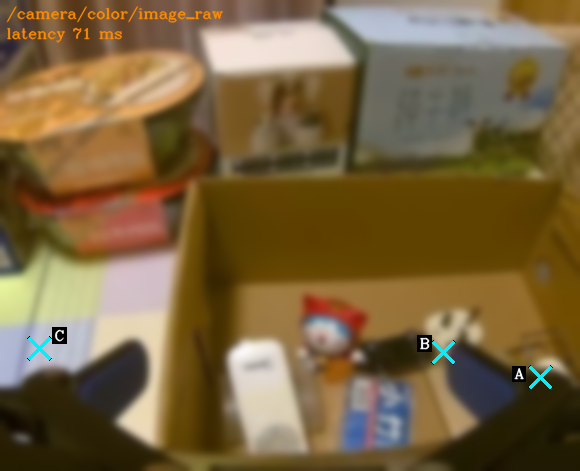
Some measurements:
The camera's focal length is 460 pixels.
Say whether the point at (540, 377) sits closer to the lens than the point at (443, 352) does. Yes.
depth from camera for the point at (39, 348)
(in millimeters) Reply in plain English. Close to 369 mm.
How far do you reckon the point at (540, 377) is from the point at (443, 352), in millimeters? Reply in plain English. My estimate is 289 mm.
